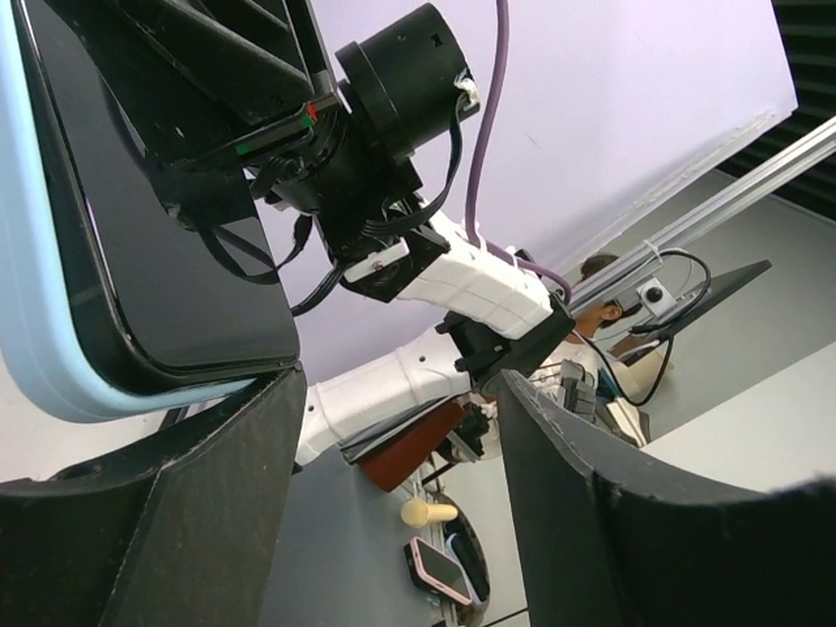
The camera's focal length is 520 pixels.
What's the straight-line gap from fingertip to the light-blue case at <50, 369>? Tell me briefly. I'd put it at 0.089m.
Which way is the black phone at <166, 320> from the gripper, left or right? Tell me briefly. For the black phone at <166, 320>, it's left.
